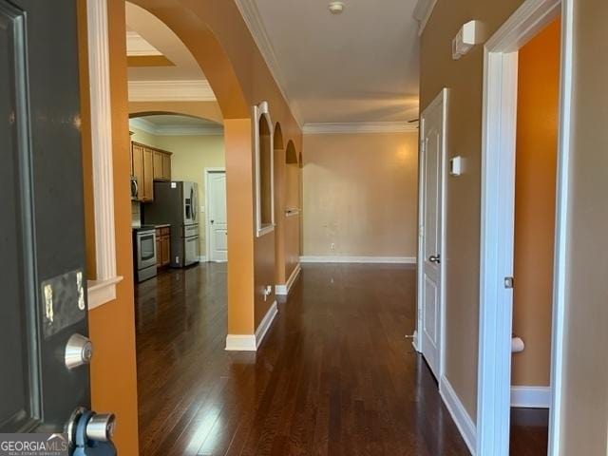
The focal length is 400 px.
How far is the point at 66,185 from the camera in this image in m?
0.64

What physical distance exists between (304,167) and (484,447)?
6969 millimetres

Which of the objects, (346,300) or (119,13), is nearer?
(119,13)

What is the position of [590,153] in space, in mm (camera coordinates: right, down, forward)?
(822, -214, 1143)

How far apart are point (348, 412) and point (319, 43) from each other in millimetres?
3325

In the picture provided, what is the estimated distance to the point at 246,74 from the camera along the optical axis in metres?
3.28

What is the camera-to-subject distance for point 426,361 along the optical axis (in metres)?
3.27

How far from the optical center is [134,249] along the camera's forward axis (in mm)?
6453

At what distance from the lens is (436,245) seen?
9.48 ft

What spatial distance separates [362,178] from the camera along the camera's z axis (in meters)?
8.34

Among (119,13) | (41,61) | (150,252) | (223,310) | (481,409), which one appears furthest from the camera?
(150,252)

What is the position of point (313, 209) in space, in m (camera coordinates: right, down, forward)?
(0.19, -0.39, 8.48)

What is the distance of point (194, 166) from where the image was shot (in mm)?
8648

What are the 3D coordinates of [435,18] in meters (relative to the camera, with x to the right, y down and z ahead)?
(0.97, -1.54, 2.93)

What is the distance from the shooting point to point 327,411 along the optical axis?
252 centimetres

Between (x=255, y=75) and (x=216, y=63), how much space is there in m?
0.90

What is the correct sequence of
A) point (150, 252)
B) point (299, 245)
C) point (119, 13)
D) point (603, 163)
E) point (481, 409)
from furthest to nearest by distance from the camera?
point (299, 245) → point (150, 252) → point (481, 409) → point (119, 13) → point (603, 163)

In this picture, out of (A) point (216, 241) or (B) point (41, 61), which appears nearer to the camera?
(B) point (41, 61)

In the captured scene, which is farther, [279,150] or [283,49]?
[279,150]

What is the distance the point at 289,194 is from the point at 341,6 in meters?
3.81

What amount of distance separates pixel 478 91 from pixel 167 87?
4258 millimetres

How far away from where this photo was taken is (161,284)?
644cm

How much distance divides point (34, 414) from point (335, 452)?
1.87m
